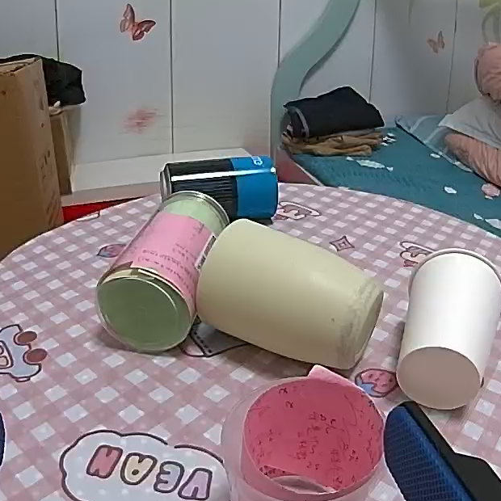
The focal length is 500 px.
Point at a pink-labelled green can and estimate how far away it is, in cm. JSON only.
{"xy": [163, 273], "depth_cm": 30.9}
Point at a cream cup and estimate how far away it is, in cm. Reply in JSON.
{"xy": [288, 305], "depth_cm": 29.0}
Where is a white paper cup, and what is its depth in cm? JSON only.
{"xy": [446, 327], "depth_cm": 25.8}
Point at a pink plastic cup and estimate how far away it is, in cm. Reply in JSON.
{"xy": [303, 473], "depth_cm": 22.9}
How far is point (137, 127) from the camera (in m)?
1.731
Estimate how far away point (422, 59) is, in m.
1.754
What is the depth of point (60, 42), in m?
1.534
